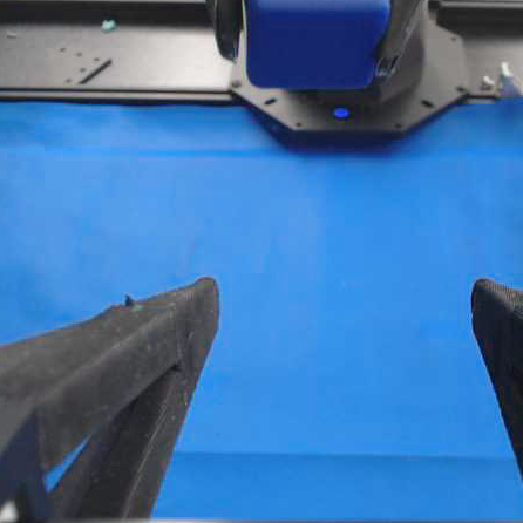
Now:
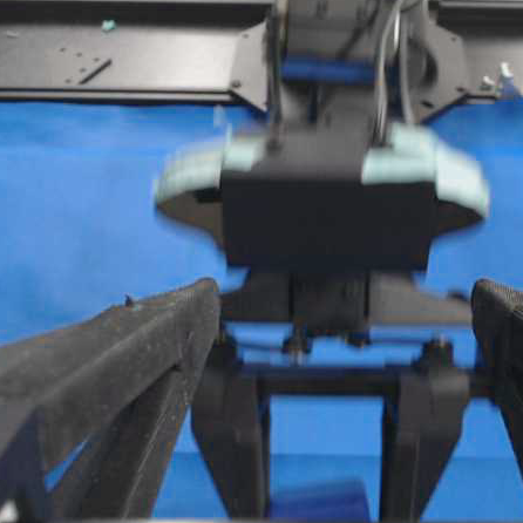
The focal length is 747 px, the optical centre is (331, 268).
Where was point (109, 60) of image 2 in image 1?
[109, 60]
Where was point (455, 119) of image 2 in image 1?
[455, 119]
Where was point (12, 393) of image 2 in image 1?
on the gripper
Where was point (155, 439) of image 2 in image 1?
on the gripper
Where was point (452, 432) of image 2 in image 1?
moved
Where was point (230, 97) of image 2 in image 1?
[230, 97]
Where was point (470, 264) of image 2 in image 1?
[470, 264]
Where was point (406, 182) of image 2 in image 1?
moved
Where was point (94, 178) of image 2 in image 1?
[94, 178]
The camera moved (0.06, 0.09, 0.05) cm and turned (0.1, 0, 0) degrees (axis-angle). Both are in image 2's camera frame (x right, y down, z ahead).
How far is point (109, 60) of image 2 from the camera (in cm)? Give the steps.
In image 1: (109, 60)
Lens distortion: small
With the camera's turn undone = (109, 60) rotated by (-0.1, 0, 0) degrees = (109, 61)
Disparity in y = 61 - 60 = 1 px, too small to triangulate
Depth by eye ≈ 68.9 cm
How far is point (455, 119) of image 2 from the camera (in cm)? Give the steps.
In image 1: (455, 119)
Lens distortion: small
With the camera's turn undone = (455, 119) rotated by (-0.1, 0, 0) degrees = (455, 120)
Disparity in y = 120 - 119 = 1 px, too small to triangulate
Depth by eye ≈ 60.4 cm
